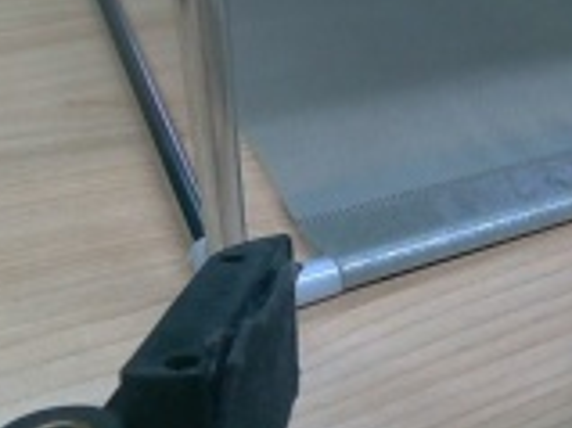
Q1. Depth estimate for the surface at (379,383), please. Measure in centimeters.
A1. Approximately 20.0 cm.

Q2. Is the surface at (386,325) set back farther from the camera than the surface at (250,120)? Yes or no?
A2. No.

Q3. The surface at (566,311): more than 40 cm from the lens or not? Yes or no?
A3. No.

Q4. Tell me: the surface at (401,221) or the surface at (232,393), which is nearer the camera?
A4. The surface at (232,393).

